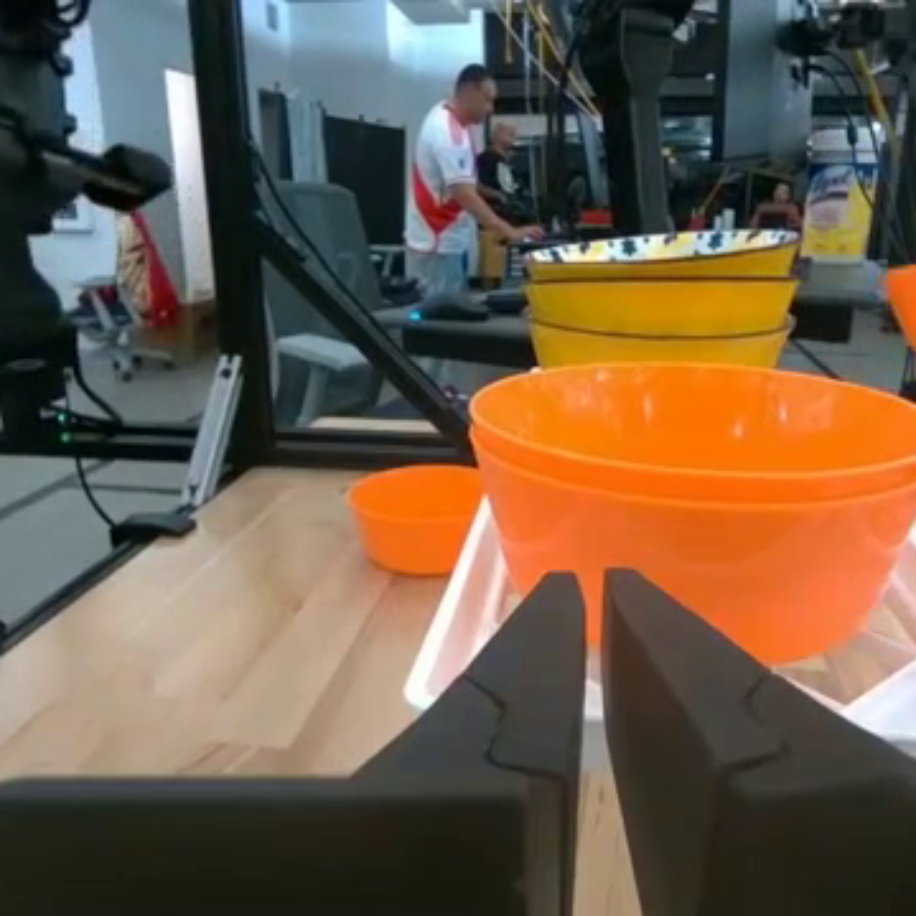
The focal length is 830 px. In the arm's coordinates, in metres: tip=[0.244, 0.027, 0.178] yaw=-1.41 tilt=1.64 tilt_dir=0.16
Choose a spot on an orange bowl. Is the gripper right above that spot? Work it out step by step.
Orange bowl: at (728, 433)
Spot straight below the gripper: below the image
Gap right in the image ≈ 0.059 m
Gap up in the image ≈ 0.155 m
Image right, in the arm's axes = (cos(yaw), sin(yaw)) = (cos(-1.41), sin(-1.41)) = (0.160, -0.987)
Image up, in the arm's axes = (-sin(yaw), cos(yaw)) = (0.987, 0.160)
Move = gap right × image right + gap up × image up = 0.059 × (0.160, -0.987) + 0.155 × (0.987, 0.160) = (0.162, -0.033) m
Goal = tip + move = (0.244, 0.027) + (0.162, -0.033) = (0.406, -0.006) m
Length of the move = √(0.162² + (-0.033)²) = 0.165 m
Lined up (within 0.02 m)? 0.165 ≥ 0.02, so no
